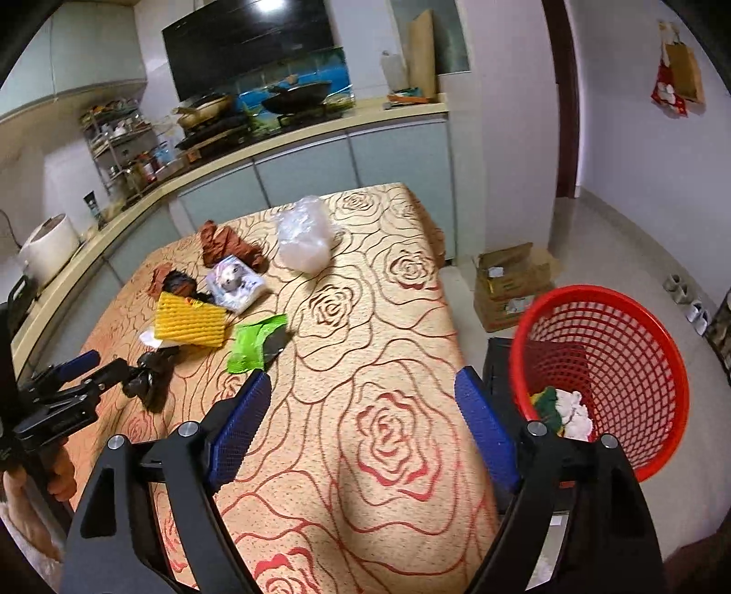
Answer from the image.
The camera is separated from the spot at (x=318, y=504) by 0.144 meters.
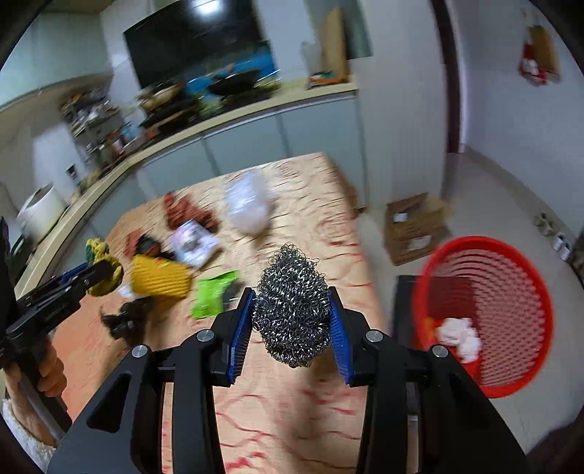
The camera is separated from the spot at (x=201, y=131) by 0.895 meters.
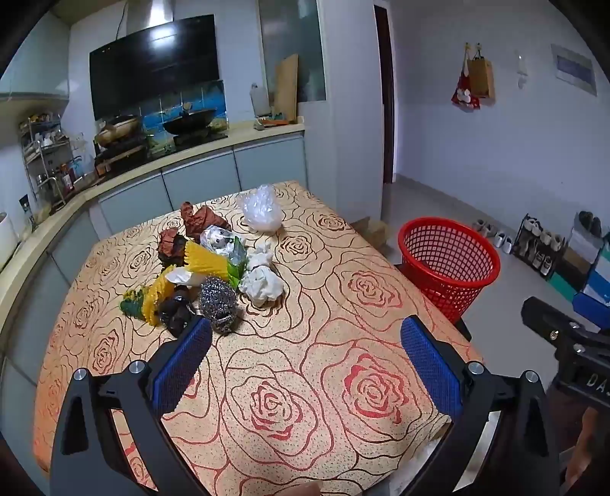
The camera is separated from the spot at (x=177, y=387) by 0.067 meters.
